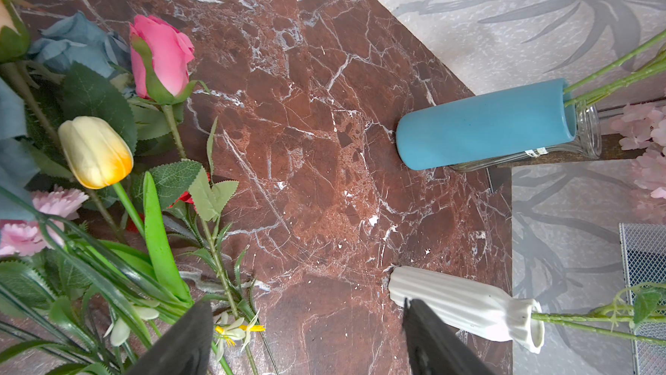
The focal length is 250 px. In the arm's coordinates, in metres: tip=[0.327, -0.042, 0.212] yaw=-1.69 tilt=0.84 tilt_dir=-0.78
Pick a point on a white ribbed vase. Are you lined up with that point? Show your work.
White ribbed vase: at (471, 305)
Going straight down, the gripper lands at: (204, 255)
Gap right in the image ≈ 0.291 m
Gap up in the image ≈ -0.069 m
Image right, in the arm's axes = (cos(yaw), sin(yaw)) = (cos(-1.69), sin(-1.69)) = (-0.119, -0.993)
Image up, in the arm's axes = (-sin(yaw), cos(yaw)) = (0.993, -0.119)
Move = gap right × image right + gap up × image up = 0.291 × (-0.119, -0.993) + (-0.069) × (0.993, -0.119) = (-0.103, -0.281) m
Goal = tip + move = (0.327, -0.042) + (-0.103, -0.281) = (0.224, -0.323) m
Length of the move = √((-0.103)² + (-0.281)²) = 0.299 m
Lined up (within 0.02 m)? 0.299 ≥ 0.02, so no
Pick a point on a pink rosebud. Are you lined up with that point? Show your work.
Pink rosebud: at (171, 46)
Going straight down, the gripper lands at: (204, 255)
Gap right in the image ≈ -0.044 m
Gap up in the image ≈ 0.151 m
Image right, in the arm's axes = (cos(yaw), sin(yaw)) = (cos(-1.69), sin(-1.69)) = (-0.119, -0.993)
Image up, in the arm's axes = (-sin(yaw), cos(yaw)) = (0.993, -0.119)
Move = gap right × image right + gap up × image up = -0.044 × (-0.119, -0.993) + 0.151 × (0.993, -0.119) = (0.155, 0.026) m
Goal = tip + move = (0.327, -0.042) + (0.155, 0.026) = (0.482, -0.016) m
Length of the move = √(0.155² + 0.026²) = 0.157 m
Lined up (within 0.02 m)? 0.157 ≥ 0.02, so no
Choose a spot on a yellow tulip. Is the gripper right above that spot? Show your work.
Yellow tulip: at (96, 150)
Going straight down, the gripper lands at: (204, 255)
Gap right in the image ≈ -0.080 m
Gap up in the image ≈ 0.073 m
Image right, in the arm's axes = (cos(yaw), sin(yaw)) = (cos(-1.69), sin(-1.69)) = (-0.119, -0.993)
Image up, in the arm's axes = (-sin(yaw), cos(yaw)) = (0.993, -0.119)
Move = gap right × image right + gap up × image up = -0.080 × (-0.119, -0.993) + 0.073 × (0.993, -0.119) = (0.082, 0.071) m
Goal = tip + move = (0.327, -0.042) + (0.082, 0.071) = (0.409, 0.029) m
Length of the move = √(0.082² + 0.071²) = 0.108 m
Lined up (within 0.02 m)? 0.108 ≥ 0.02, so no
